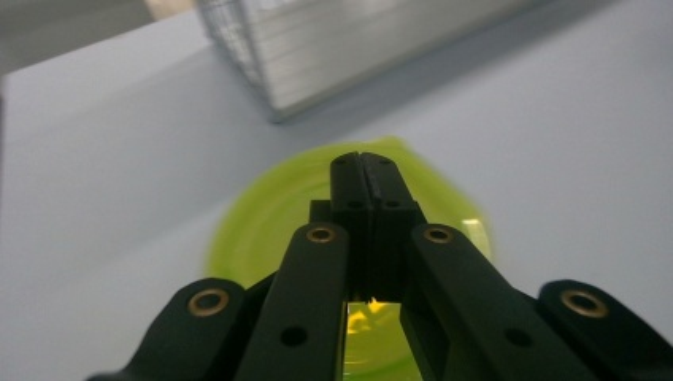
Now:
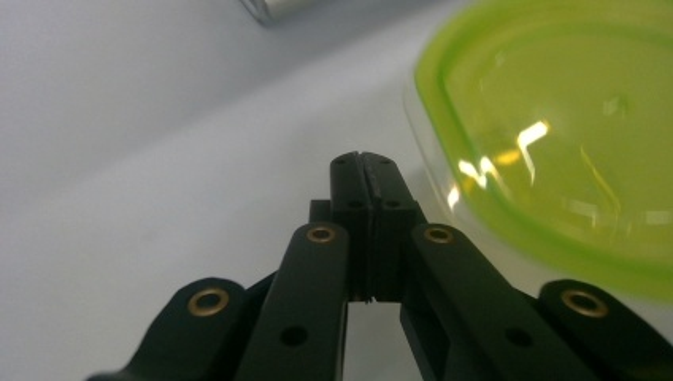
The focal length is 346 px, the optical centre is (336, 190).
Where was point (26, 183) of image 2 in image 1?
[76, 246]
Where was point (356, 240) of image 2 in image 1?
on the gripper
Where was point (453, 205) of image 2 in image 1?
hidden
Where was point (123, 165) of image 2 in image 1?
[154, 229]
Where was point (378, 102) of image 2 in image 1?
hidden
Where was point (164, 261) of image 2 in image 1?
hidden
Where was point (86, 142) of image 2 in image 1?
[124, 211]
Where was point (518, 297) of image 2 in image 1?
on the gripper
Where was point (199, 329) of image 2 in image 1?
on the gripper
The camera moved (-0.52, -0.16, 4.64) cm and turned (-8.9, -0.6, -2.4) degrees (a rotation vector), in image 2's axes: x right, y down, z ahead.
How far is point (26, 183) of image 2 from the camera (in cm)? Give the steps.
Match in image 1: (76, 246)
Lens distortion: small
Without the rotation = (76, 246) rotated by (8.9, 0.6, 2.4) degrees = (83, 181)
Parallax in x = 83 − 26 = 57 px
Pixels from centre = 83 − 336 = -253 px
Depth = (focal length × move right − pixels from centre × move ahead) ÷ parallax = (346 × (-0.52) − (-253) × 4.64) ÷ 57 = (-179.92 − (-1173.92)) ÷ 57 = 994 ÷ 57 = 17.4 cm
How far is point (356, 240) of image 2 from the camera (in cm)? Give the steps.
Match in image 1: it moves with the camera, so can't triangulate
Depth ≈ 8.8 cm
